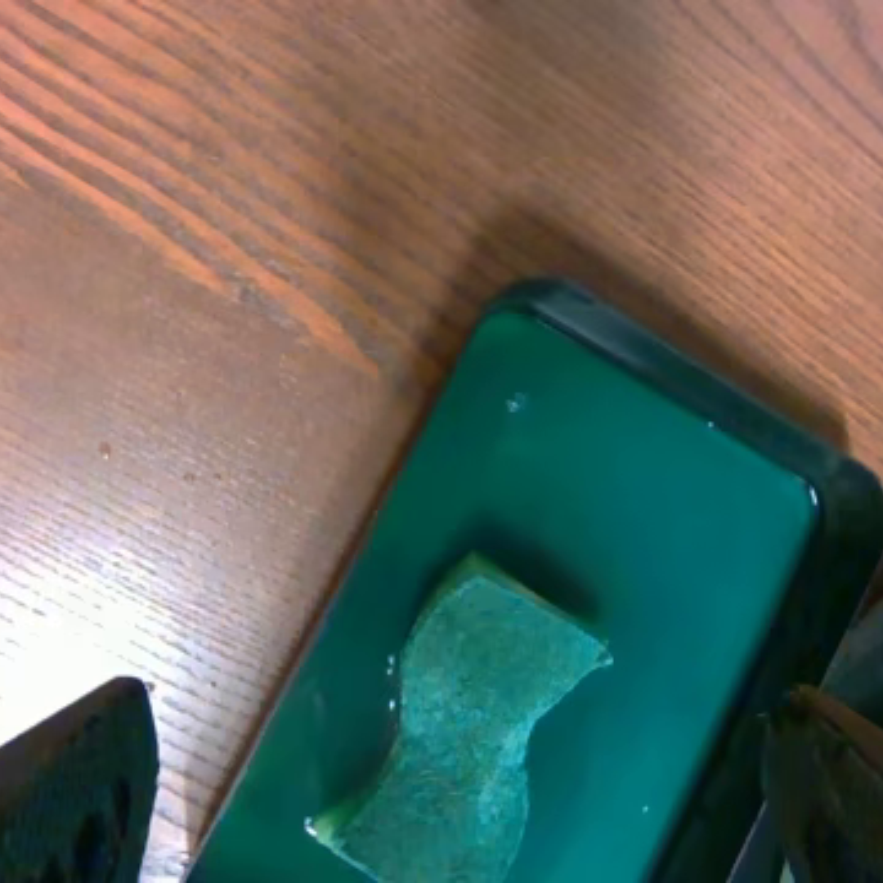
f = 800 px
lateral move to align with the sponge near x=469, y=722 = right: 3 mm
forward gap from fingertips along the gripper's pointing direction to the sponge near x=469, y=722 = 142 mm
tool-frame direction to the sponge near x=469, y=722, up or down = down
